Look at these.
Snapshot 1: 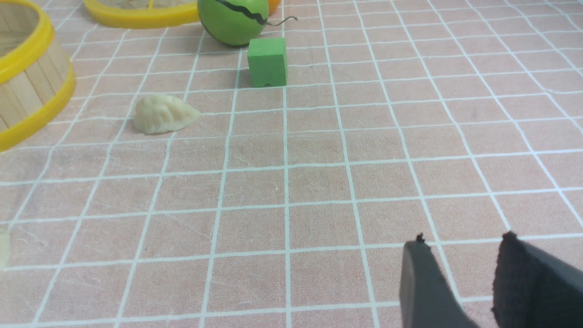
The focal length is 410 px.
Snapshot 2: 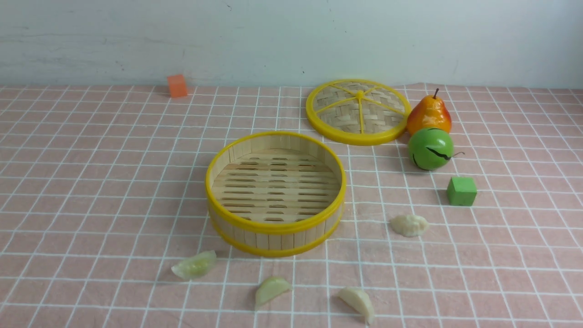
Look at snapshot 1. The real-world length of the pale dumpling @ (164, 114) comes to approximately 5.5 cm.
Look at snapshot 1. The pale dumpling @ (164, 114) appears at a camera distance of 35.9 cm.
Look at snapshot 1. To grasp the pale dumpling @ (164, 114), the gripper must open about 3.2 cm.
